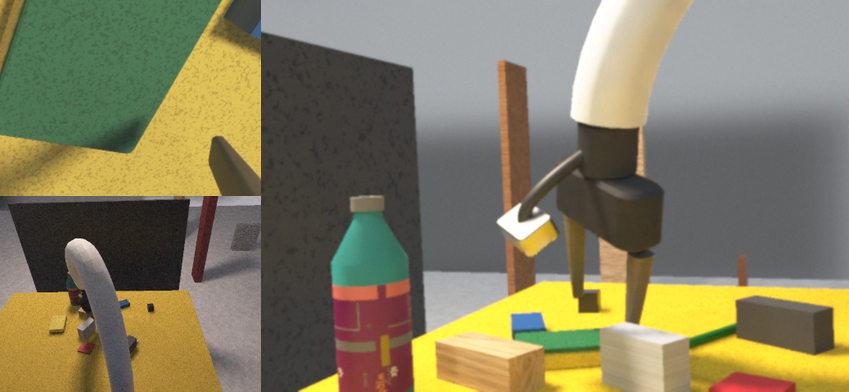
At what distance from the camera does the sponge at (111, 13) appear? In inches, please. A rough figure will do. The camera is separated from the sponge at (111, 13) by 5 inches.
How far from the camera would you say pixel (159, 82) is? In inches, please. A rough figure will do. The camera is separated from pixel (159, 82) by 6 inches.
Guess how far pixel (109, 3) is from the lens. In inches, please. A rough figure will do. The depth of pixel (109, 3) is 5 inches.
